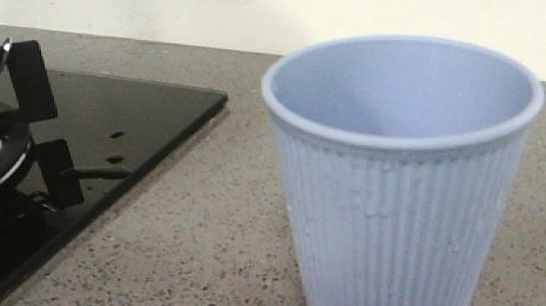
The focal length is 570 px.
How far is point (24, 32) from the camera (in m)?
0.57
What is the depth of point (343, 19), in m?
0.47
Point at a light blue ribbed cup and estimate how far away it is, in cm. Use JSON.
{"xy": [402, 217], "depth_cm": 15.5}
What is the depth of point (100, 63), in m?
0.49
